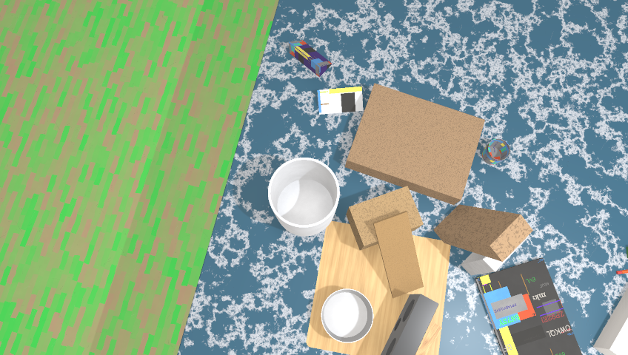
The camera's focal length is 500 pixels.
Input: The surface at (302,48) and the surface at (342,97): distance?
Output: 15.1 cm
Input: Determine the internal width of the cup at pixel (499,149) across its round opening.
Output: 4.8 cm
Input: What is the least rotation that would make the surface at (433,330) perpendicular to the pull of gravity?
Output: 0 deg
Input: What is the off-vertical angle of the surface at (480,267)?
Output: 0 deg
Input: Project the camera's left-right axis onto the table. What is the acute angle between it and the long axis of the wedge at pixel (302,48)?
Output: 41 deg
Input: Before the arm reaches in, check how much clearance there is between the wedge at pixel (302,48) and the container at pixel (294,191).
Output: 24.7 cm
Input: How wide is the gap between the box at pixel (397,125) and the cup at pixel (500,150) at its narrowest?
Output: 2.4 cm
